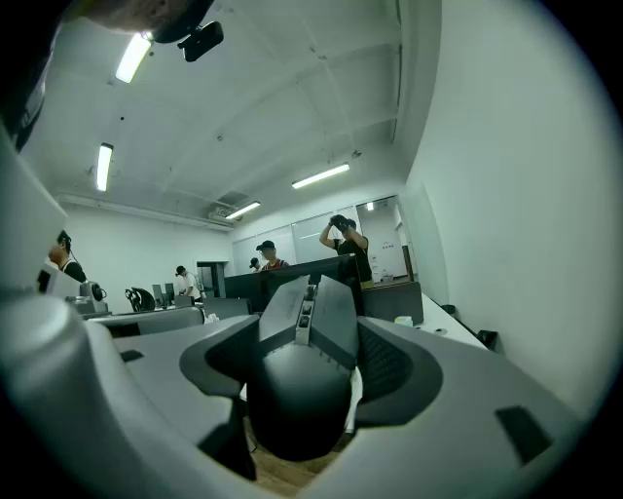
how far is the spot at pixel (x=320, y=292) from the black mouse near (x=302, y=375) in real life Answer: The distance of the black mouse near (x=302, y=375) from the spot at pixel (x=320, y=292) is about 0.05 m.
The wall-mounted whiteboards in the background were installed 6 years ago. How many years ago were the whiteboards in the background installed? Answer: The whiteboards were installed 6 years ago.
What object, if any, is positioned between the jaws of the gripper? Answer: A black computer mouse
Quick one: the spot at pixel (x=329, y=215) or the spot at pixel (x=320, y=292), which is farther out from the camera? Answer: From the camera's viewpoint, the farther of the spot at pixel (x=320, y=292) and the spot at pixel (x=329, y=215) is the spot at pixel (x=329, y=215).
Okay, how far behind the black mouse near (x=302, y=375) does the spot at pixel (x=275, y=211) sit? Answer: Relative to the camera, the spot at pixel (x=275, y=211) is deeper than the black mouse near (x=302, y=375) by 3.65 m.
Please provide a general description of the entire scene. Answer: The photograph shows a wide, distorted view of an office-like room with pale walls and bright ceiling lights. A dark computer mouse is prominent in the foreground, with desks and dark monitors or panels beyond it. Several people are visible in the background, one of whom has raised both arms towards the head.
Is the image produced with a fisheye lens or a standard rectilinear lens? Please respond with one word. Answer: Fisheye
